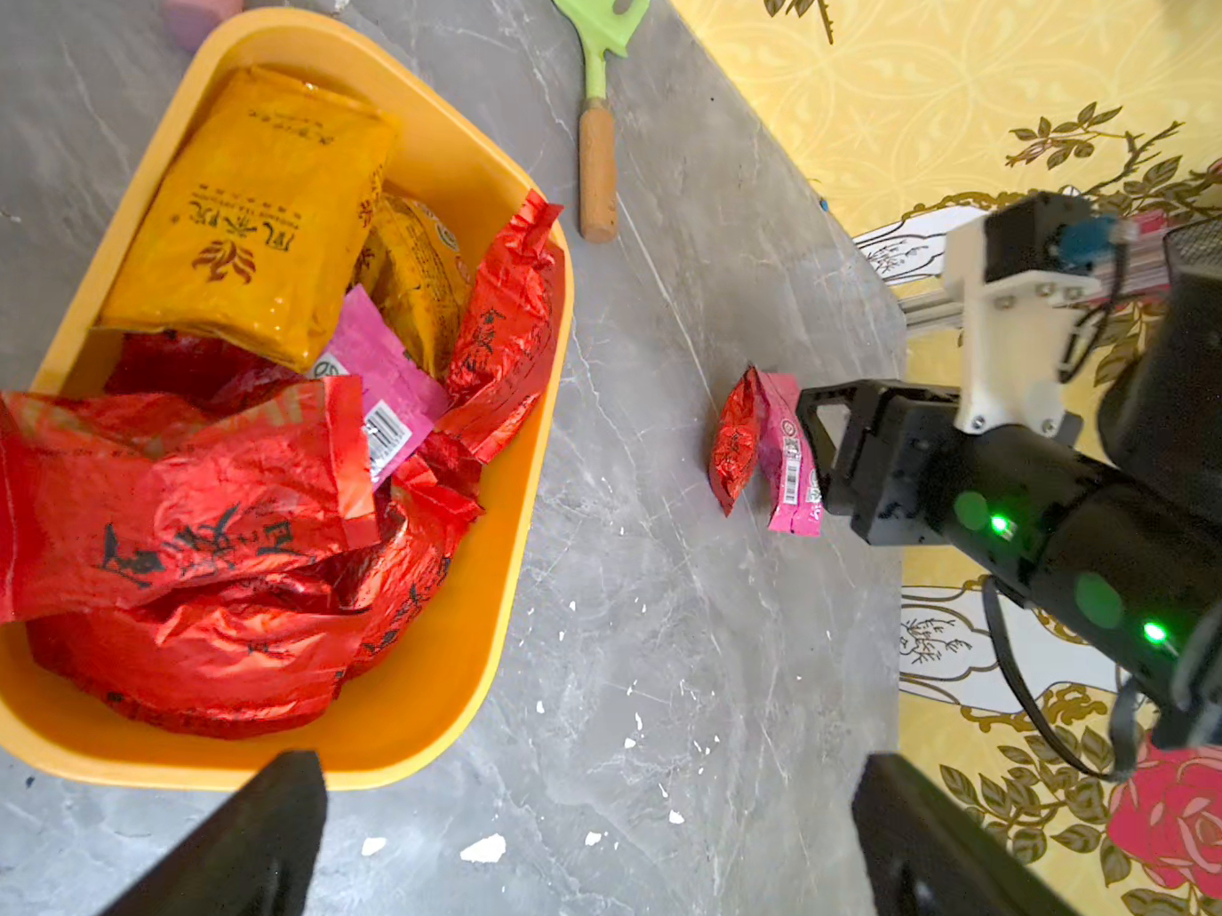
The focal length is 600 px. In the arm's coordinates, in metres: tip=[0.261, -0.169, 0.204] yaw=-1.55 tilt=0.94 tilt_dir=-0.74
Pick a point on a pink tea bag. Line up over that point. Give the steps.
Pink tea bag: at (798, 504)
Going straight down, the gripper lands at: (294, 666)
Gap right in the picture ~ 0.396 m
Gap up in the picture ~ 0.069 m
Picture right, in the arm's axes = (cos(yaw), sin(yaw)) = (cos(-1.55), sin(-1.55)) = (0.021, -1.000)
Picture up, in the arm's axes = (-sin(yaw), cos(yaw)) = (1.000, 0.021)
Move = gap right * picture right + gap up * picture up = 0.396 * (0.021, -1.000) + 0.069 * (1.000, 0.021) = (0.077, -0.395) m
Target = tip + move = (0.261, -0.169) + (0.077, -0.395) = (0.338, -0.564) m
Length of the move = sqrt(0.077**2 + (-0.395)**2) = 0.402 m
Lined up before moving (within 0.02 m)? 0.402 >= 0.02, so no
